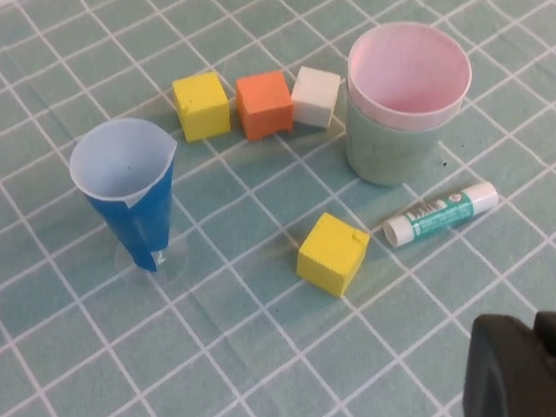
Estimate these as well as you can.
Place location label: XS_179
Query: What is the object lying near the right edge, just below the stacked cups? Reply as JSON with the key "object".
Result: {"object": "glue stick"}
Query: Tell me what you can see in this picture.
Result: You are looking down at a green tiled surface with four small cubes, a blue cone-shaped cup, a pink cup nested in a pale green one, and a glue stick, with part of a dark gripper at the lower right.
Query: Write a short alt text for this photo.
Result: Colored cubes, cups and a glue stick lie on a green tiled surface.
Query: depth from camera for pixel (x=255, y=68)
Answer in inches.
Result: 22.0
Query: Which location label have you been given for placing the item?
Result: XS_179
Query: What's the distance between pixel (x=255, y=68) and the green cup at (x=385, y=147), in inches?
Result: 6.6
